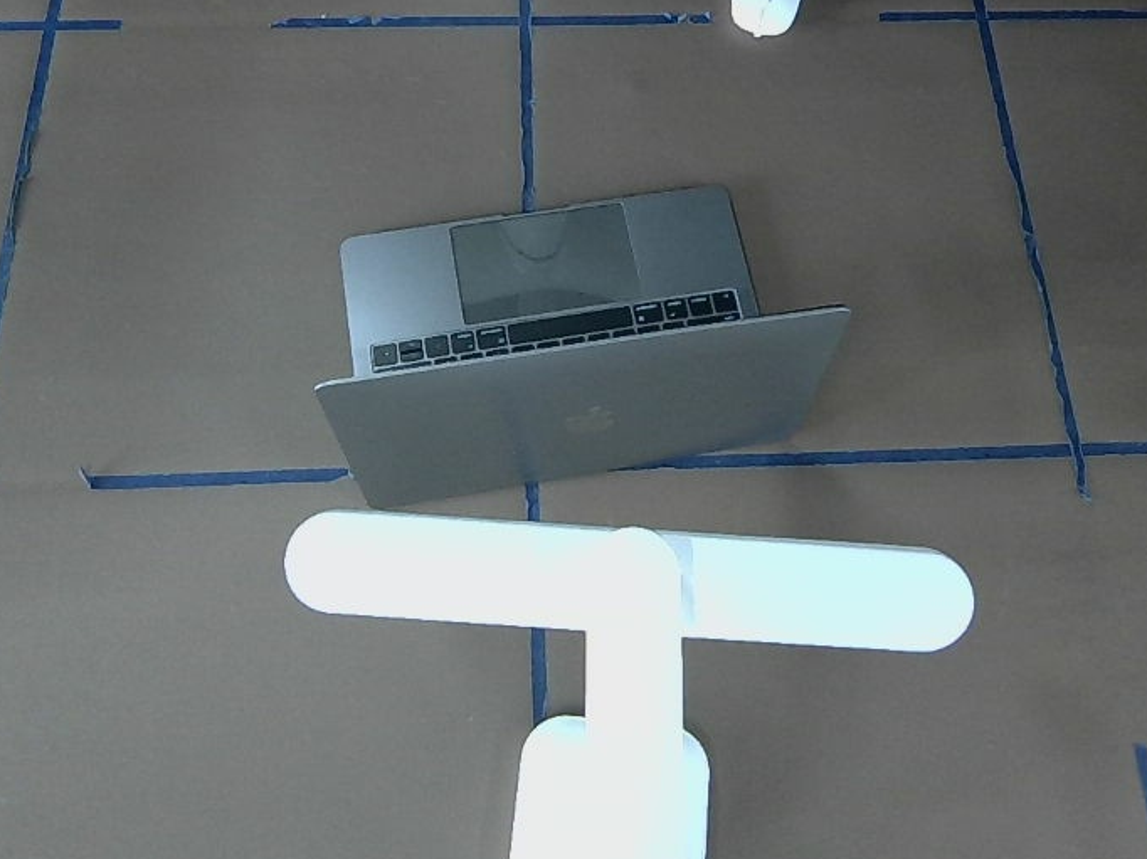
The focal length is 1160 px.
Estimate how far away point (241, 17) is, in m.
0.983
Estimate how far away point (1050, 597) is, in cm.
81.5
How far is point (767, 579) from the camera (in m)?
0.464
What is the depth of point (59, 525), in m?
0.808
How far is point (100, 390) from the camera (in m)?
0.844
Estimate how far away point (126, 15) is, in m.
0.979
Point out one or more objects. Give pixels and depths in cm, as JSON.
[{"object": "white desk lamp", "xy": [609, 801], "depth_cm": 42.3}]
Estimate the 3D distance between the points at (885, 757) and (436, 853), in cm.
29.5
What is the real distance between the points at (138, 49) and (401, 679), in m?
0.565
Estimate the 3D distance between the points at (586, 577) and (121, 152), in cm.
64.2
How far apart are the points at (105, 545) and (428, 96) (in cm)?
42.7
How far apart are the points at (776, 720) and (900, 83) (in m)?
0.535
